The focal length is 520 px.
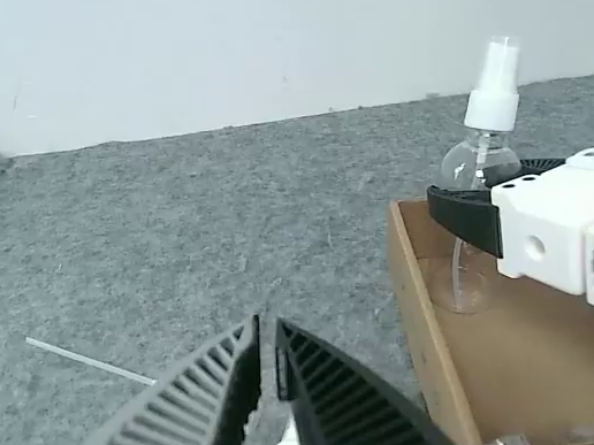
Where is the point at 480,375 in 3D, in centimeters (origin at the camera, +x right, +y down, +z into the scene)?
(11.1, 9.2, 30.6)

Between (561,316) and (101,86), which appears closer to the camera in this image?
(561,316)

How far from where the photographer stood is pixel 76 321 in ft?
1.299

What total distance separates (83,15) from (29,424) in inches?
15.20

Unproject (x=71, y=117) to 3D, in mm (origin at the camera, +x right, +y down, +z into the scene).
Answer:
(-247, -115, 590)

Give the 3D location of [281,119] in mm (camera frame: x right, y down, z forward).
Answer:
(-18, -120, 612)

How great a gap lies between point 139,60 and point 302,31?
17.3 centimetres

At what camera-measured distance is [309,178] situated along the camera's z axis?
489 mm

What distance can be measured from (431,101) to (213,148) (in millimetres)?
236

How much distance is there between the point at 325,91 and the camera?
1.969 feet

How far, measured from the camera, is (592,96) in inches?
21.49

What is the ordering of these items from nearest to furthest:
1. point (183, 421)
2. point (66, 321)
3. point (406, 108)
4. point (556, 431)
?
point (183, 421) → point (556, 431) → point (66, 321) → point (406, 108)

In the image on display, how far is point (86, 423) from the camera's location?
0.328m

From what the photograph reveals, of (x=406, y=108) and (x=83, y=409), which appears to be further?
(x=406, y=108)

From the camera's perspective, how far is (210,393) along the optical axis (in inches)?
3.79

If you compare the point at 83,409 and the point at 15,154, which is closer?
the point at 83,409

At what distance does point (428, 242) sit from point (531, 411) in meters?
0.127

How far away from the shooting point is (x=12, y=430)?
332 millimetres

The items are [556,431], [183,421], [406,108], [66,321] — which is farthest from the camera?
[406,108]

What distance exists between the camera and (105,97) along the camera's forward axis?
57.8cm

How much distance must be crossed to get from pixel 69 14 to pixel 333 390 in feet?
1.759

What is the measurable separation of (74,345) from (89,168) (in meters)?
0.216

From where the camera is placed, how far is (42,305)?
0.412m
